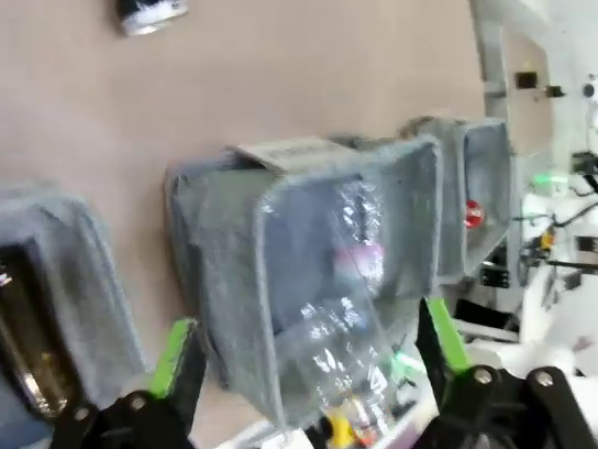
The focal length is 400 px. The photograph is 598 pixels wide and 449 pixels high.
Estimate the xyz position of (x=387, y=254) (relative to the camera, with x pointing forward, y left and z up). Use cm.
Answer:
(50.3, -11.4, -3.9)

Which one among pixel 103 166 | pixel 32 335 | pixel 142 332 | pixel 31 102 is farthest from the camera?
pixel 142 332

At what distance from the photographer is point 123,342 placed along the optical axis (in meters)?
0.236

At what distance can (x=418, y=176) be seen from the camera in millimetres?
456

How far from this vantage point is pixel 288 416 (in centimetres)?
31.2

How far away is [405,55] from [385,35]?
56mm

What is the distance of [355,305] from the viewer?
1.582ft

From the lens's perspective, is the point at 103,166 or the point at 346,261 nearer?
the point at 103,166

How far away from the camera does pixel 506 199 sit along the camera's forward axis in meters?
0.729

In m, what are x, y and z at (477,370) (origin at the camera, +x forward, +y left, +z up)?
(0.097, -0.049, -0.040)

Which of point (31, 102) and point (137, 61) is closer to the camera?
point (31, 102)

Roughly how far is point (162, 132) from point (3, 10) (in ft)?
0.547

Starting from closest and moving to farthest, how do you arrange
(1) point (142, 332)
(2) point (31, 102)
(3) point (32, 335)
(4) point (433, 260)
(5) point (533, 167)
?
(3) point (32, 335) < (2) point (31, 102) < (1) point (142, 332) < (4) point (433, 260) < (5) point (533, 167)

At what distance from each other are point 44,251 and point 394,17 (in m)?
0.549

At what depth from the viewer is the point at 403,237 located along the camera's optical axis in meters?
0.493

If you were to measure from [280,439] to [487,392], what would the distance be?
60.9 centimetres

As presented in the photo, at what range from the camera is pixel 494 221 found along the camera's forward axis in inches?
29.55

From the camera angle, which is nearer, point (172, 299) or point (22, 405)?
point (22, 405)

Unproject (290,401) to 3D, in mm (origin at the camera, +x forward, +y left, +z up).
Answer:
(334, 7, -158)

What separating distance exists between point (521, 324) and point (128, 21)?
1907 millimetres

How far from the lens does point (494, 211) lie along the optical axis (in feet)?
2.455

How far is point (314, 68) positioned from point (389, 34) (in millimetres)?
184

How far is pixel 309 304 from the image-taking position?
43.8cm
